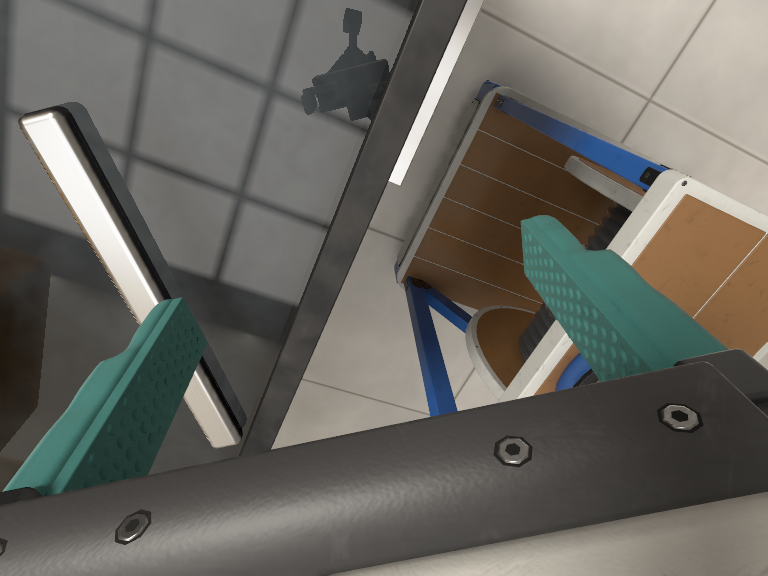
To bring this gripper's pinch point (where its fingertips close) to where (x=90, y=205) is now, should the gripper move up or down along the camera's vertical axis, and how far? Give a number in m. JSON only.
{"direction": "up", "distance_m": 0.064}

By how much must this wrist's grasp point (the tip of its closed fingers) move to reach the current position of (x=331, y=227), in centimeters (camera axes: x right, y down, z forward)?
(-3.6, -5.1, 24.5)

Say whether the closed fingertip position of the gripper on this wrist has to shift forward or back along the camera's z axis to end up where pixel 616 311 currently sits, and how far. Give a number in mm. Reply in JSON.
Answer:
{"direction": "back", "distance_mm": 56}

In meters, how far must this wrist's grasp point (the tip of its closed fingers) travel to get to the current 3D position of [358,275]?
1.242

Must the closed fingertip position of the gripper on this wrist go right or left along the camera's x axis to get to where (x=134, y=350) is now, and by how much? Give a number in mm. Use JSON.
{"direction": "left", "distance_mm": 59}

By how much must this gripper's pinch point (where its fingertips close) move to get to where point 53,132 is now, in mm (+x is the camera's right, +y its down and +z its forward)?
(-232, -112, 182)

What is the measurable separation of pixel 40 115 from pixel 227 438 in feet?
1.116

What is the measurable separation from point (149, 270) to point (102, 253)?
0.037 metres

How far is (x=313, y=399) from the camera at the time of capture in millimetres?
1626

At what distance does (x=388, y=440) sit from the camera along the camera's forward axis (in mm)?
63

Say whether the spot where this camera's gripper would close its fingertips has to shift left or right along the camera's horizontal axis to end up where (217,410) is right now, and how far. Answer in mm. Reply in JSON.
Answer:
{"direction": "left", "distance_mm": 164}

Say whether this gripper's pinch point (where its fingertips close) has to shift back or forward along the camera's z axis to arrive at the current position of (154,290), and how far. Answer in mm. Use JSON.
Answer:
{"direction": "forward", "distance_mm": 253}

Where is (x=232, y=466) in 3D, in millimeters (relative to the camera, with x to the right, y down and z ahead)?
(-22, 25, 66)

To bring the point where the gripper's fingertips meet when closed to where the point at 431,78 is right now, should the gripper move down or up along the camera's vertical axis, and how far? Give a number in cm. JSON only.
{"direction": "up", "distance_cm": 15.5}

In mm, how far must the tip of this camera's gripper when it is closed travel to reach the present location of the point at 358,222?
250

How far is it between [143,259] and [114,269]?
2.4 cm

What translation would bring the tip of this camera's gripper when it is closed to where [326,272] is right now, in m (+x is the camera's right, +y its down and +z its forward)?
(-0.043, -0.013, 0.265)

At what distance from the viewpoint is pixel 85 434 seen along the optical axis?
3.94 inches

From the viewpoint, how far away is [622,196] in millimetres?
705

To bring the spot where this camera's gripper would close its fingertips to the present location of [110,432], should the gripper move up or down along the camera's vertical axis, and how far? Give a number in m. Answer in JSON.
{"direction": "down", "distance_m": 0.034}
